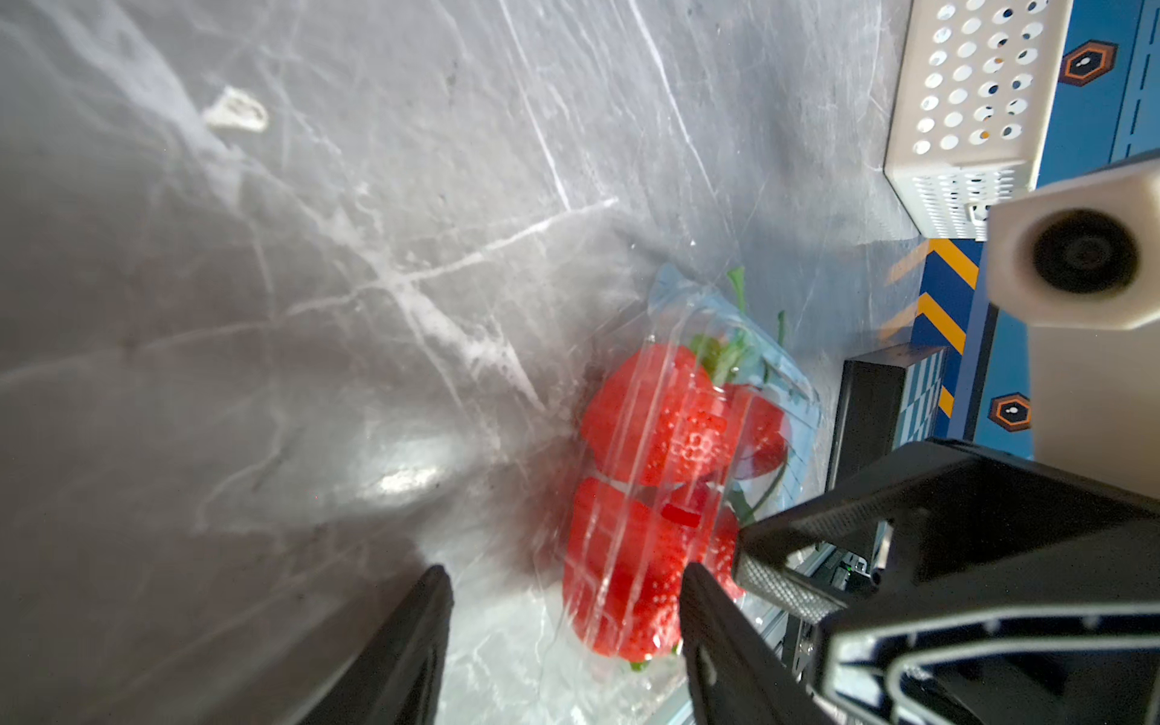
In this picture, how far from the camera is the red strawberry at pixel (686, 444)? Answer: about 11.6 centimetres
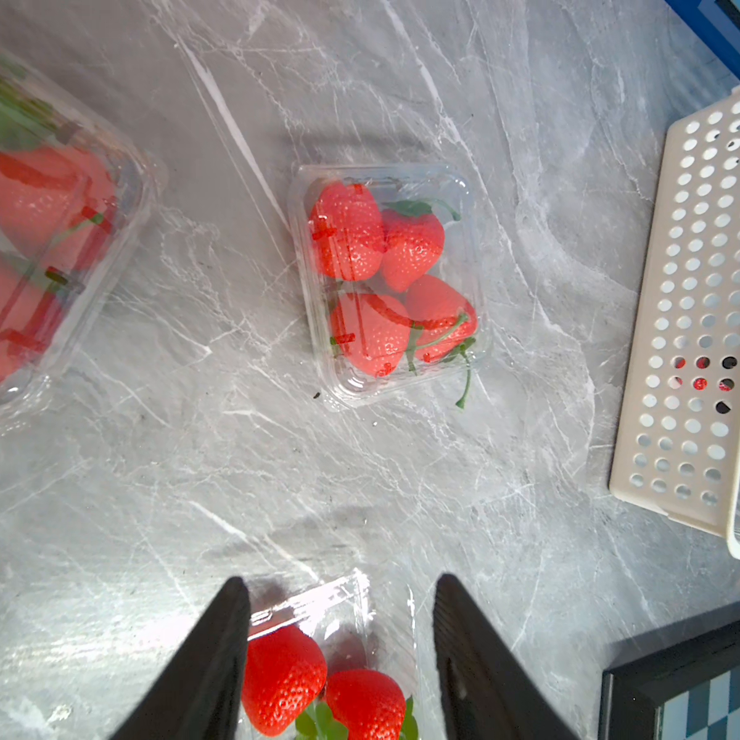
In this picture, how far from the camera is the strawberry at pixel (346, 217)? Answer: about 18.6 centimetres
